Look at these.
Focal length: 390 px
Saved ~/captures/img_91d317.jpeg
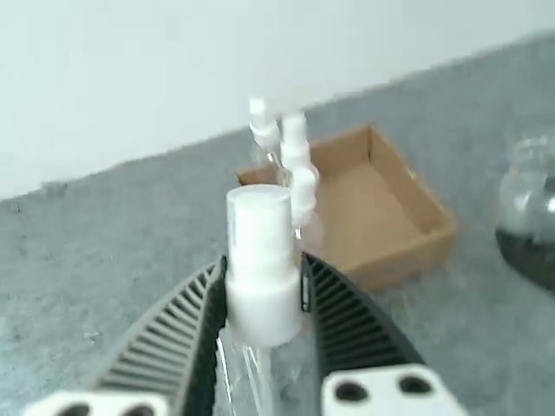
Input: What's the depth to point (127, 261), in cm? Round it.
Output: 44 centimeters.
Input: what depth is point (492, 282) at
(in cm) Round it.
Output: 37 centimeters.
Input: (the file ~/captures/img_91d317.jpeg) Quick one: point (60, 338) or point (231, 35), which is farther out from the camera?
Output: Point (231, 35).
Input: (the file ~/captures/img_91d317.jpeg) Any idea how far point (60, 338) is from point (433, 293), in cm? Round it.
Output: 37 centimeters.
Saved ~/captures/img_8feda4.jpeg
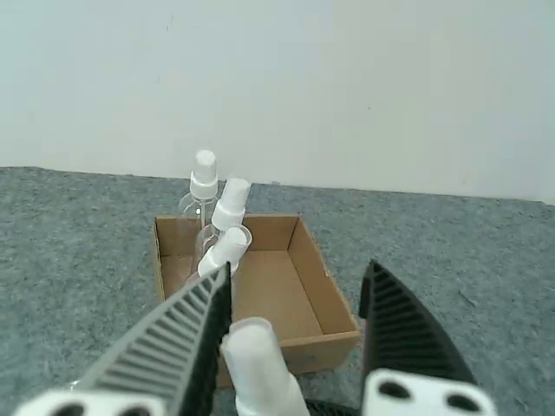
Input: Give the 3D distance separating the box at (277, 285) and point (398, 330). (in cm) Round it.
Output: 34 centimeters.
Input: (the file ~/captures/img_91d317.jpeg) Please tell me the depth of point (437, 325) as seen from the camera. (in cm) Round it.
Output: 35 centimeters.
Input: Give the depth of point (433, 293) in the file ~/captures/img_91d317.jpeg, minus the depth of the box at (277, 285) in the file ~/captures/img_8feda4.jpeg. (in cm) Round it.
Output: -7 centimeters.
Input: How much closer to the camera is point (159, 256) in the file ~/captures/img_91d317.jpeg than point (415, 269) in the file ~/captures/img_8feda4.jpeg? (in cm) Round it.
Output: 8 centimeters.
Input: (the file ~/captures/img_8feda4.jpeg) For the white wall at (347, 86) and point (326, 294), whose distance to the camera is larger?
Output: The white wall at (347, 86).
